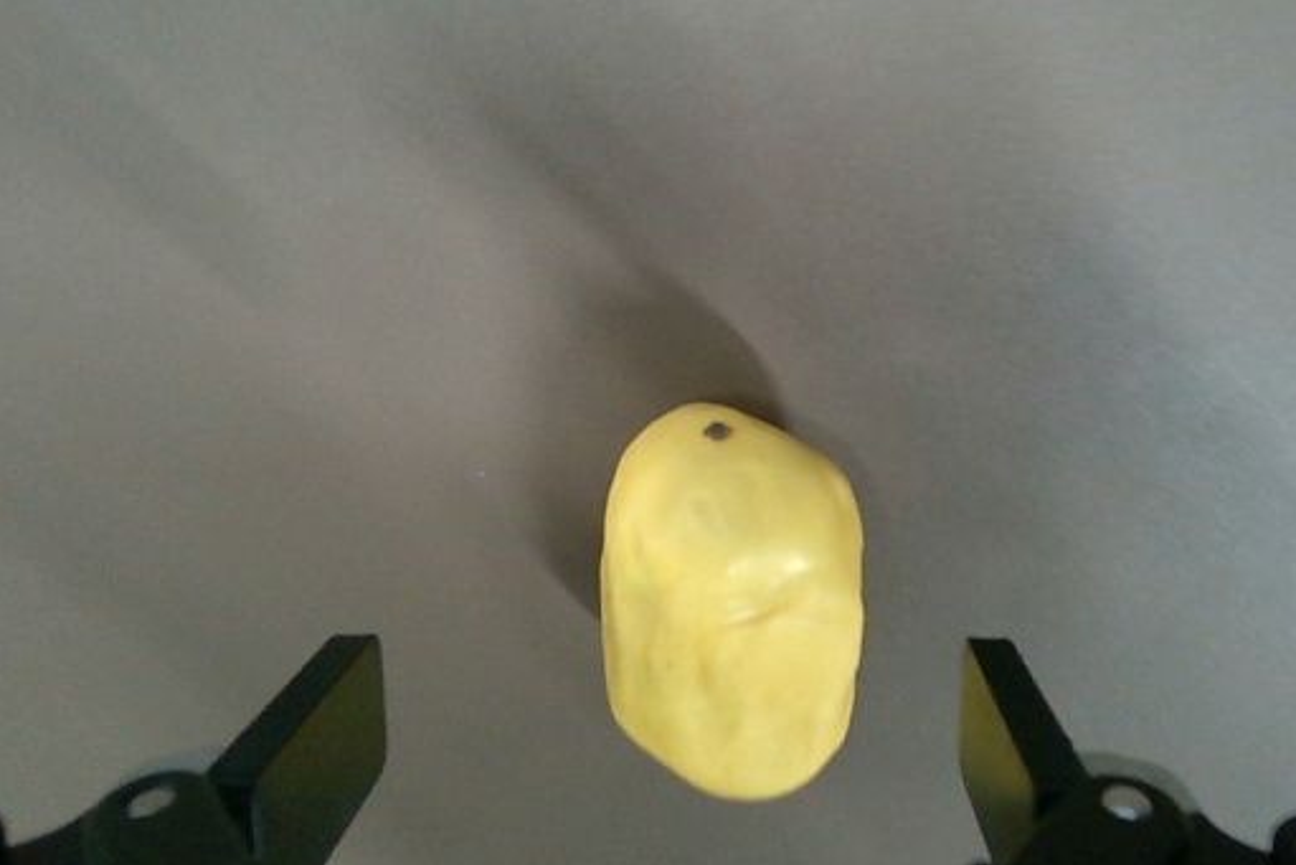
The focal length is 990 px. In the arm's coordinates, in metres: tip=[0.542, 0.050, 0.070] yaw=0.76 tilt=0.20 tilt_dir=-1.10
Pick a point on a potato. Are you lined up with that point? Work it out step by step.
Potato: at (734, 602)
Going straight down, the gripper lands at: (677, 683)
Error right in the image ≈ 0.010 m
Error up in the image ≈ 0.018 m
Image right, in the arm's axes = (cos(yaw), sin(yaw)) = (cos(0.76), sin(0.76)) = (0.725, 0.689)
Image up, in the arm's axes = (-sin(yaw), cos(yaw)) = (-0.689, 0.725)
Move = error right · image right + error up · image up = 0.010 · (0.725, 0.689) + 0.018 · (-0.689, 0.725) = (-0.005, 0.020) m
Target = tip + move = (0.542, 0.050) + (-0.005, 0.020) = (0.537, 0.070) m
Length of the move = √((-0.005)² + 0.020²) = 0.021 m
Lined up (within 0.02 m)? 0.021 ≥ 0.02, so no
